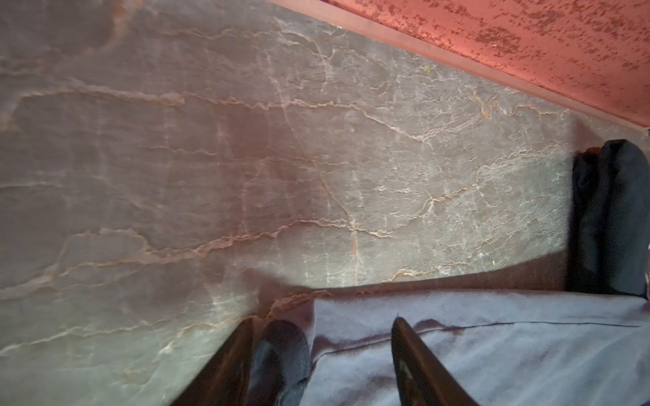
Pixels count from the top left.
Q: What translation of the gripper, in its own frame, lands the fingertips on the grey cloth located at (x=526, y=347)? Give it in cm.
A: right by 16.4, down by 9.3, forward by 5.0
